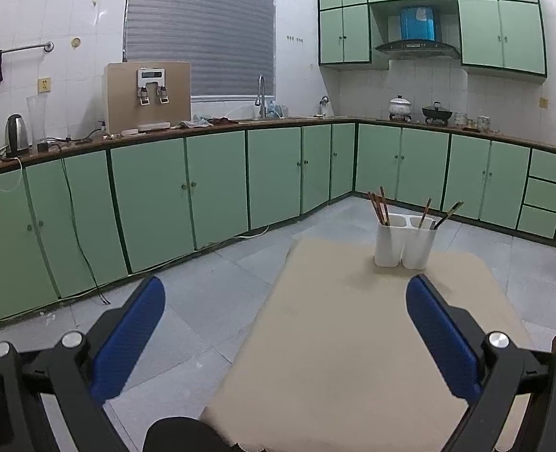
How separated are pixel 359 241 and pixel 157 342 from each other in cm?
145.7

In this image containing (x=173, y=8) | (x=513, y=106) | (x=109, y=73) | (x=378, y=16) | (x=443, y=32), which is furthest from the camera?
(x=378, y=16)

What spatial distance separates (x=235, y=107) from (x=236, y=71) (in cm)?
30.6

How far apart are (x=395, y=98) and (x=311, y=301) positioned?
2601 millimetres

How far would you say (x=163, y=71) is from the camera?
1484mm

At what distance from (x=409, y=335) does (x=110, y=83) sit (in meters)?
1.718

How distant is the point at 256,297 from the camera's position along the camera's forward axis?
1452 mm

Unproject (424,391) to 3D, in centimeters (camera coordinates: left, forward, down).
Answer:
(-22.6, 37.3, 26.9)

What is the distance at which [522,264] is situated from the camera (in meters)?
1.518

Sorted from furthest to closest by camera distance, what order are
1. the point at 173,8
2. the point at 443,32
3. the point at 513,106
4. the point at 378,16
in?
the point at 378,16 → the point at 443,32 → the point at 513,106 → the point at 173,8

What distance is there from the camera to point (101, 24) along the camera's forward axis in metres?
1.306

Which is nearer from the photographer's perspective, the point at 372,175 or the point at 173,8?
the point at 173,8

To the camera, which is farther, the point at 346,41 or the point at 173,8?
the point at 346,41

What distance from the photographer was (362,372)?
0.432 metres

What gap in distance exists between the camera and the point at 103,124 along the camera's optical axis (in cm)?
153.4

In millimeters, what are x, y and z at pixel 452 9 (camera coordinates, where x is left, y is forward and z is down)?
(-1645, 1844, -1991)

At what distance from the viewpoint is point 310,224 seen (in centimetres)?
229.3

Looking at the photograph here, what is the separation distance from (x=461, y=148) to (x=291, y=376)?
235.9cm

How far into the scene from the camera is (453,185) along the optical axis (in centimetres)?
219.3

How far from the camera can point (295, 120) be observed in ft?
7.125

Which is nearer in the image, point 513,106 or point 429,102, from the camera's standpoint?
point 513,106

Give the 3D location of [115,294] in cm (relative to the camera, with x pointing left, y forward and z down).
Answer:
(86.9, 139.3, 38.5)

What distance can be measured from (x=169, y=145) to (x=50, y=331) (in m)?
1.157
